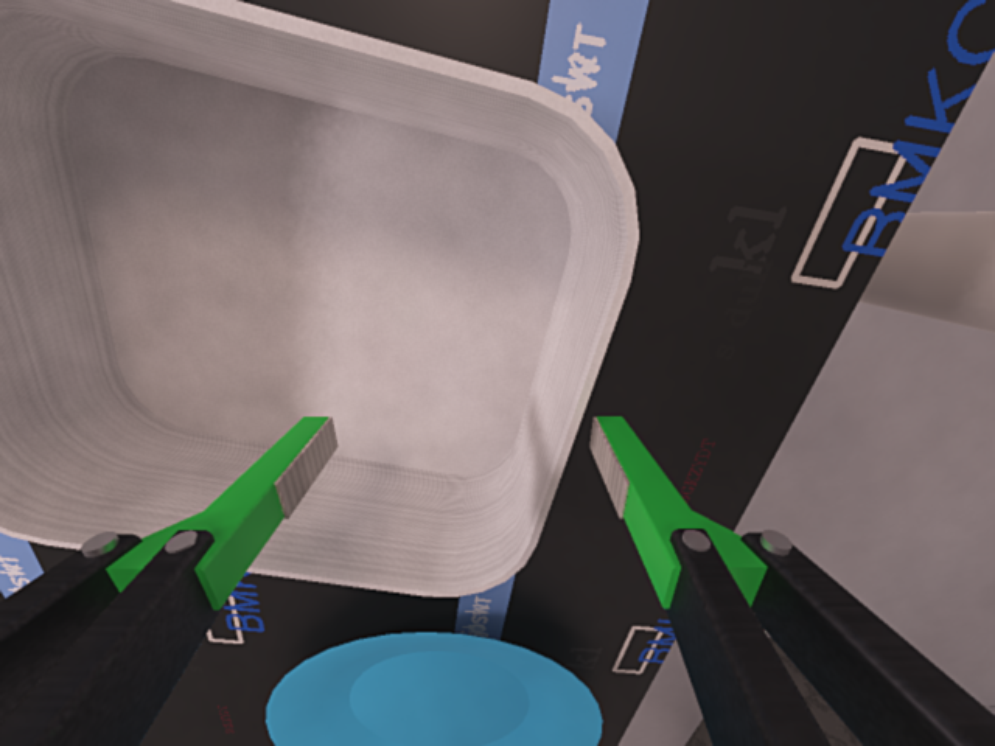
Estimate the left/right move needed to align the gripper with the plate at x=431, y=697. [cm]
Answer:
4.0 to the left
Work out how far the gripper fingertips are from the bin at x=294, y=283. [cm] Number only.
Answer:
10.3
Give me the in-plane correction for aiming the gripper at point x=397, y=188. [cm]
Answer:
2.8 to the left, then 7.5 up
The gripper needs to line up with point x=484, y=535; what side-to-side move does that take (cm)?
Answer:
0.5 to the right
Does the TCP fall short of point x=397, y=188 after 3 cm along its heading? Yes or no?
Answer:
yes
how far forward along the gripper's axis is point x=484, y=535 relative to the finger tips
[cm] Number only.
Answer:
1.5
How far must I push the gripper forward so the fingertips line up with the plate at x=431, y=697 (cm)? Number only.
Answer:
5.8
Gripper-to-point x=342, y=445 alignment offset, please. [cm]
Answer:
7.0 to the left, then 4.5 down
